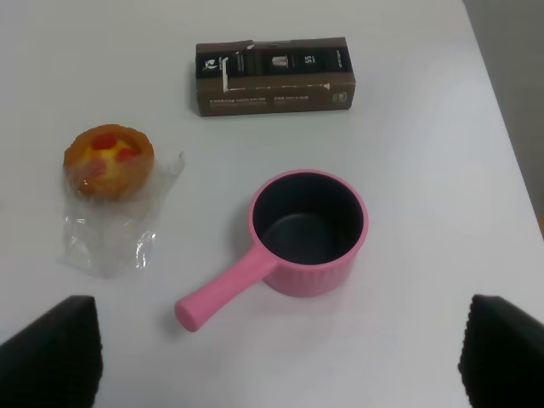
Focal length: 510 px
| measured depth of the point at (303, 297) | 35.8 centimeters. |
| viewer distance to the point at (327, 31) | 54.3 centimeters. |
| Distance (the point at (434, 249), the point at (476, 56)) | 24.0 centimeters. |
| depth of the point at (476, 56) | 51.5 centimeters. |
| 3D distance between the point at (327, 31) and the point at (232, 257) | 29.0 centimeters. |
